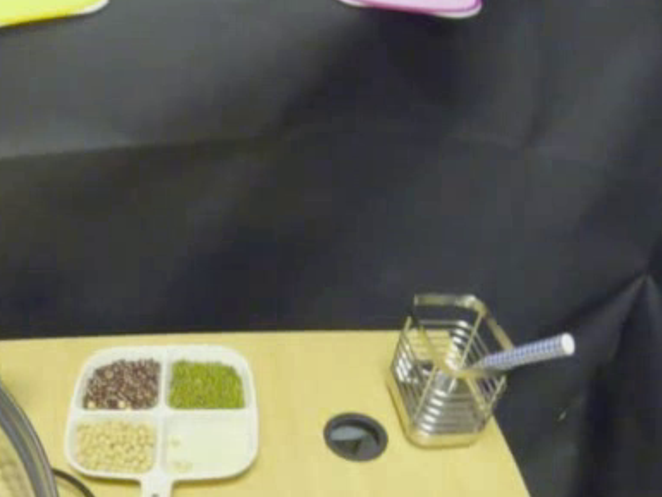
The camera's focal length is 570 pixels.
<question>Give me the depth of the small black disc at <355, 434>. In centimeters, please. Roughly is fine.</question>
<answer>45</answer>
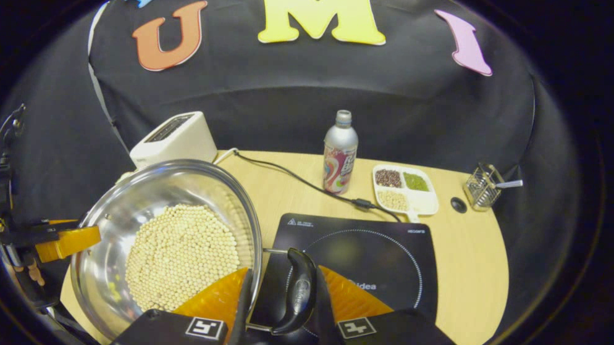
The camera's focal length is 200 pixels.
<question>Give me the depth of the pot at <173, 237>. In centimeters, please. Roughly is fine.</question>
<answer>18</answer>
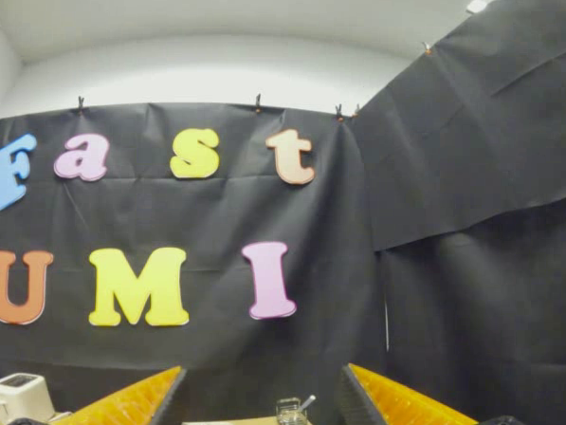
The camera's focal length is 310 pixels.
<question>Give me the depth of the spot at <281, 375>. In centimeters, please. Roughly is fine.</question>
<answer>96</answer>
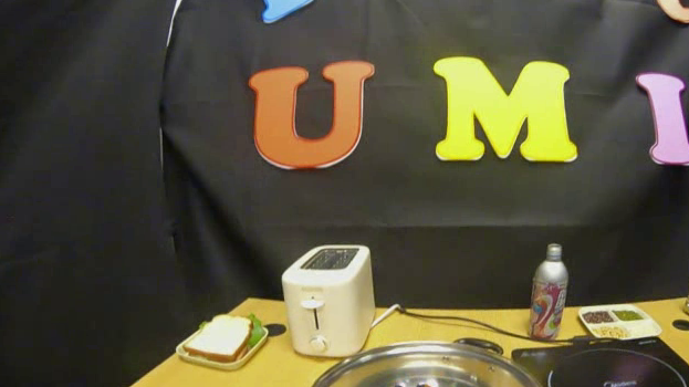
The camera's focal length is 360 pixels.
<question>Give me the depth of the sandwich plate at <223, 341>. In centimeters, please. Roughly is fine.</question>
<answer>50</answer>
